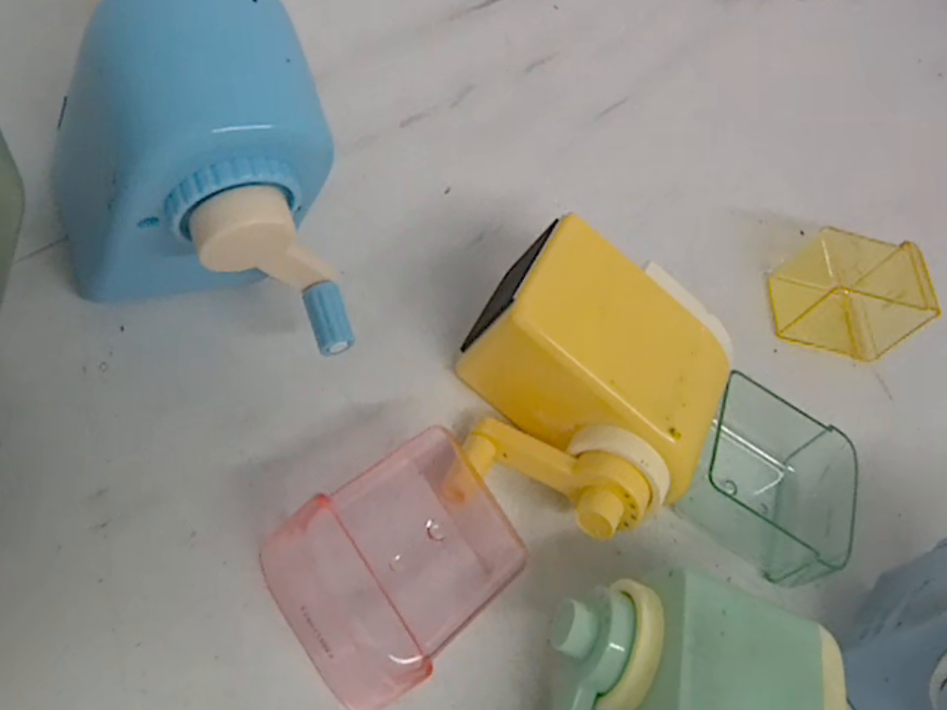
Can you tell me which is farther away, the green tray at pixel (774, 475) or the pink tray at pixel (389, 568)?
the green tray
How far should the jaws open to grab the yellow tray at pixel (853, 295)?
0.073 m
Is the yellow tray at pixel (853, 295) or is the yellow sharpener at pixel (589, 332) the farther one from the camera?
the yellow tray
